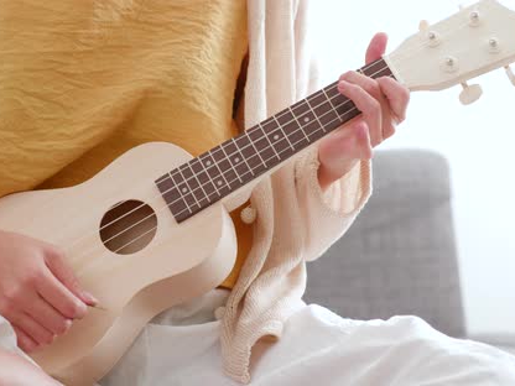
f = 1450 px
The estimate for the length of the ukulele neck at (259, 149) is 0.7 ft.
The ukulele string at (270, 144) sits 4.0 ft from the camera.
